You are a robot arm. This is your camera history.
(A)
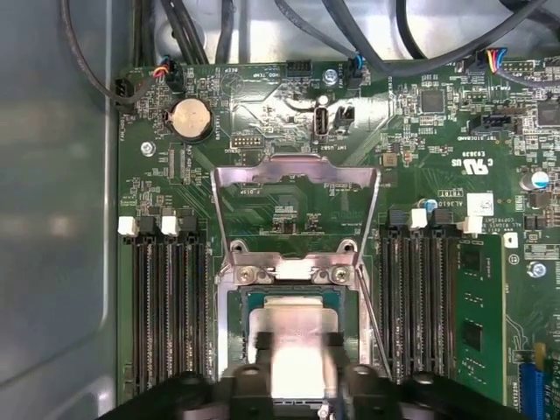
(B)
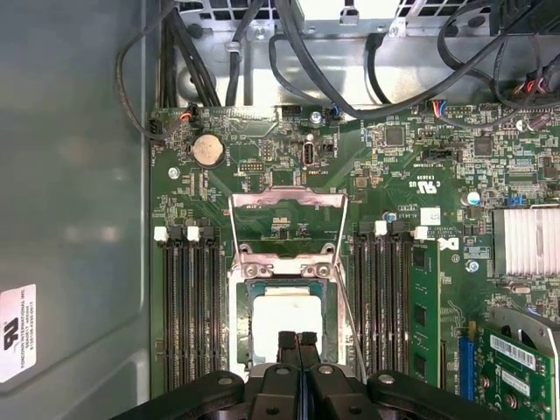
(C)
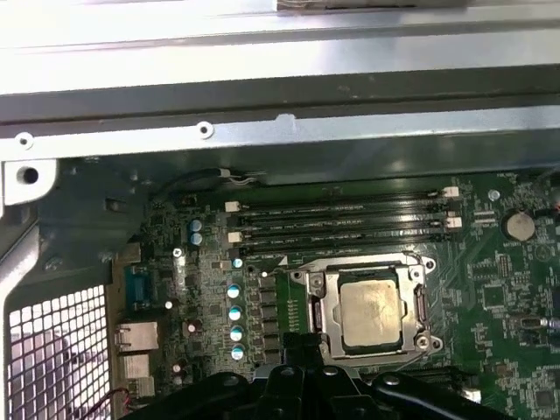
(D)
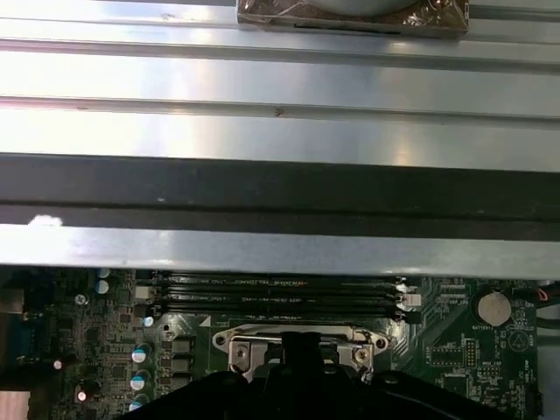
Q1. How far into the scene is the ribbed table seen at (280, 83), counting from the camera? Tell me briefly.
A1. It's 238 mm away.

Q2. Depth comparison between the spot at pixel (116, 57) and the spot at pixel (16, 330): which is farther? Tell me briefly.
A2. The spot at pixel (116, 57) is more distant.

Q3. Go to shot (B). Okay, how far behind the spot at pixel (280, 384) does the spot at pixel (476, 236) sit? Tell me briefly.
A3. Around 123 mm deeper.

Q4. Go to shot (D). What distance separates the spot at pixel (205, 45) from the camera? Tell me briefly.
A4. Around 237 mm.

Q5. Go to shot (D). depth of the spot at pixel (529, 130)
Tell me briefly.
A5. Somewhere near 239 mm.

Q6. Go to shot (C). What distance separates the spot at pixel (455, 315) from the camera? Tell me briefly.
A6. About 243 mm from the camera.

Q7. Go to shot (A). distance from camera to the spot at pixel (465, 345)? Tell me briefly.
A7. It's roughly 156 mm from the lens.

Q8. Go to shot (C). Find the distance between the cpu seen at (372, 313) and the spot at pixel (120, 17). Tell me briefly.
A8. About 294 mm, straight-line.

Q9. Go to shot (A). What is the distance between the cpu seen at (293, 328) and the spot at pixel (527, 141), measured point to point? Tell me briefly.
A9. Best guess: 148 mm.

